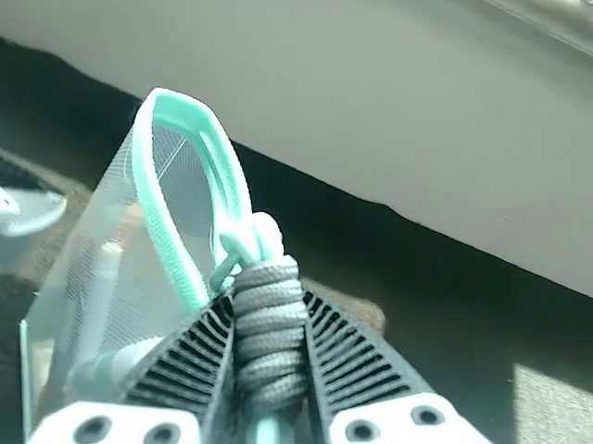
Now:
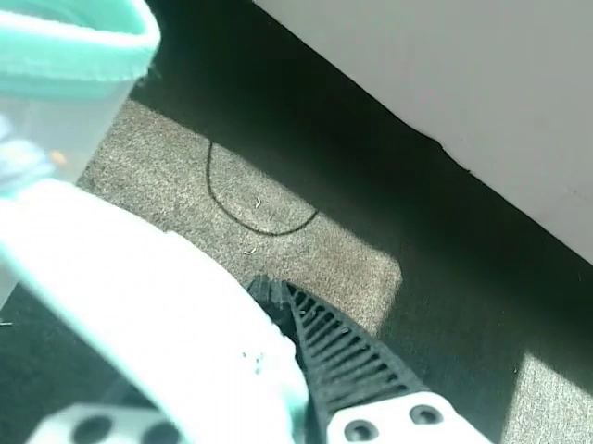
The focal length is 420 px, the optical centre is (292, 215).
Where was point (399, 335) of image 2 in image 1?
hidden
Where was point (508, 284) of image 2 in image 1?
[480, 309]
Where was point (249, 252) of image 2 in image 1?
hidden
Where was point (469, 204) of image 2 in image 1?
[428, 251]
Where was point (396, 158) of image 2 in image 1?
[357, 225]
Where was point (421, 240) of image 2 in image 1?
[394, 285]
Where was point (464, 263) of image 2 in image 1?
[437, 297]
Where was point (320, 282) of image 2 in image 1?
hidden
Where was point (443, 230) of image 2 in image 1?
[411, 274]
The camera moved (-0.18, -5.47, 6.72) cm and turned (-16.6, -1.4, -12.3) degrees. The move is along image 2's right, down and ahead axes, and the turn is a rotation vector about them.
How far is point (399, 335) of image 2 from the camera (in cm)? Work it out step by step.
Same point in image 1: hidden, so can't triangulate
Depth ≈ 32.9 cm
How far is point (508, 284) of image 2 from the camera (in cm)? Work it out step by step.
Same point in image 1: (480, 309)
Lens distortion: small
Without the rotation = (480, 309) rotated by (16.6, 1.4, 12.3) degrees = (475, 225)
Parallax in y = 225 − 284 = -59 px
Pixels from centre = 225 − 215 = 10 px
Depth = (focal length × move down − pixels from centre × move ahead) / parallax = (420 × (-5.47) − 10 × 6.72) / (-59) = (-2297.4 − 67.2) / (-59) = -2364.6 / (-59) = 40.1 cm
